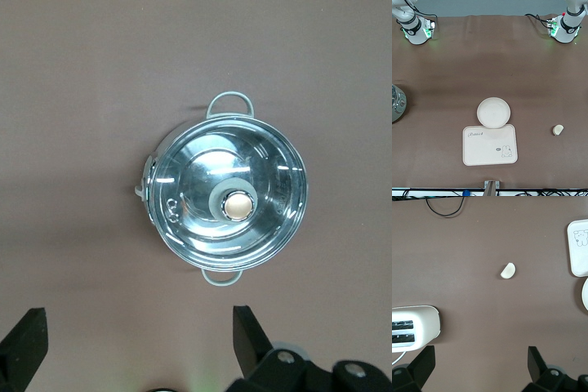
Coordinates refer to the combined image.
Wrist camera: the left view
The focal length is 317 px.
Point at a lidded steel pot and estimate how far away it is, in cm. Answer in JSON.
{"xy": [229, 201], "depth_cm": 43.4}
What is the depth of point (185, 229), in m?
0.509
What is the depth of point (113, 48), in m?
0.548
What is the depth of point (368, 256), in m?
0.634
